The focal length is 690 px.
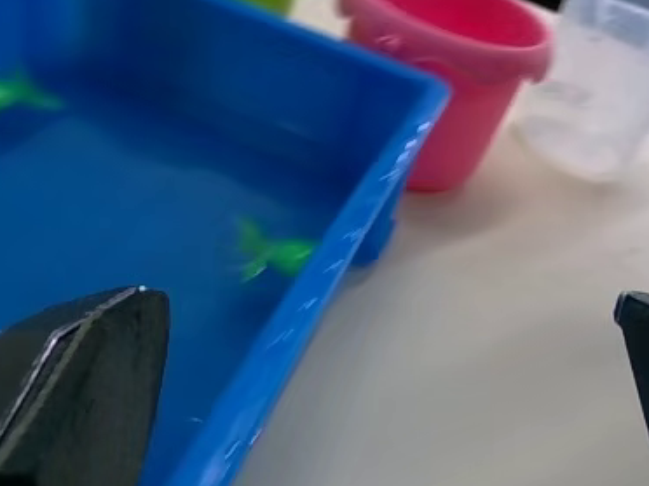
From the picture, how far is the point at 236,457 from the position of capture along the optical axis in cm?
14.3

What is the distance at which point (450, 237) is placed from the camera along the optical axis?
0.337 metres

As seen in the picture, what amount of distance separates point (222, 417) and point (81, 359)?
83 millimetres

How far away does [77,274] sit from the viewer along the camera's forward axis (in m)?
0.242

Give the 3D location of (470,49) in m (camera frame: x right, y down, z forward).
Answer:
(0.065, -0.085, 0.302)

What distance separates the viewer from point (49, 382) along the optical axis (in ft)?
0.214

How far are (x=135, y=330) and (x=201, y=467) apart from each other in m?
0.062

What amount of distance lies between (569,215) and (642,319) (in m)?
0.315

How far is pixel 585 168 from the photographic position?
0.422 meters

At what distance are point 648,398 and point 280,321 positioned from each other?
0.104 metres

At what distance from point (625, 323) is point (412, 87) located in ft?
0.677

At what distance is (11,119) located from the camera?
0.975 ft

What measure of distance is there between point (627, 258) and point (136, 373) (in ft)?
1.115

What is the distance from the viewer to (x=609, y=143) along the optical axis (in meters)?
0.415

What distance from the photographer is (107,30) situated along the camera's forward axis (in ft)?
1.073

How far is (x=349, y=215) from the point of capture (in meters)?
0.217

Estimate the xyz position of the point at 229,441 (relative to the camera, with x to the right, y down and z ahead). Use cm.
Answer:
(-2.0, 4.2, 14.4)

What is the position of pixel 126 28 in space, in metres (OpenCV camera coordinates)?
(-0.090, -0.097, 0.323)
